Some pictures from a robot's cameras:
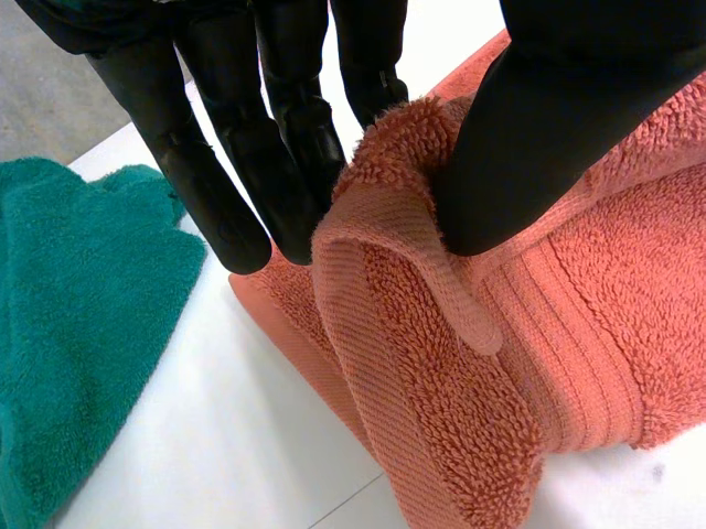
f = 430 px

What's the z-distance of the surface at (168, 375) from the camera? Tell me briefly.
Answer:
24.2 centimeters from the camera.
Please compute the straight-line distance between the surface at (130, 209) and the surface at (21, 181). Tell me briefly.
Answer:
About 10.6 centimeters.
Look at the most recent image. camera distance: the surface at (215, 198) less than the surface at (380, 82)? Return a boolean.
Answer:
true
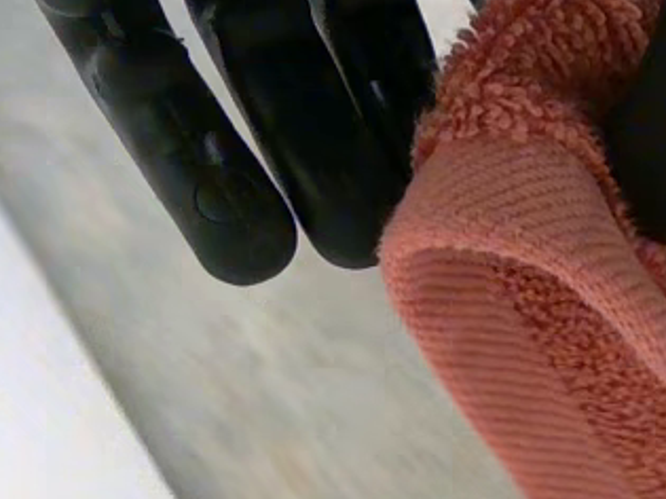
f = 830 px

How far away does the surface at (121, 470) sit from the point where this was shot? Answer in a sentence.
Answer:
The surface at (121, 470) sits about 60.8 centimeters away.
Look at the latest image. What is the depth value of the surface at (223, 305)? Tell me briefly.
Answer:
Depth: 61.3 centimeters.
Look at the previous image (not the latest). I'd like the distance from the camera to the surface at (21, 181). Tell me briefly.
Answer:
Close to 33.0 centimeters.
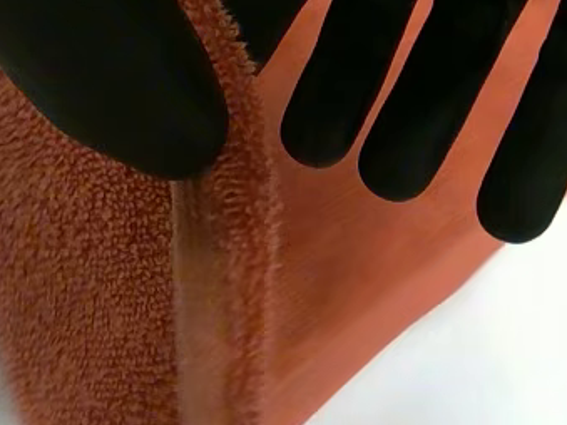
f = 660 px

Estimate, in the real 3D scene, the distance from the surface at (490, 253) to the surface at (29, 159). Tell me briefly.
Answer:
Best guess: 17.7 centimeters.
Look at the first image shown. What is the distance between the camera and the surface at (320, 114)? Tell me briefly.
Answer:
Looks like 13.8 centimeters.
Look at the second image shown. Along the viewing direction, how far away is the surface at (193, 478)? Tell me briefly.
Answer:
Approximately 58.3 centimeters.
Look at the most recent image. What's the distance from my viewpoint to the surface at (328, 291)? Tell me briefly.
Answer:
Close to 21.7 centimeters.
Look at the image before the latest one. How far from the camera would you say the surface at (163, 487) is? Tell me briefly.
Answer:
59.3 centimeters or so.
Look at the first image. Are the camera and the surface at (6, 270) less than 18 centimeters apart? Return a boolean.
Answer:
false
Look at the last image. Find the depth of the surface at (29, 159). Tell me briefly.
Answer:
Looks like 16.7 centimeters.
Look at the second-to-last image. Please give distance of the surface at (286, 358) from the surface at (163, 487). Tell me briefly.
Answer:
Roughly 12.4 centimeters in a straight line.
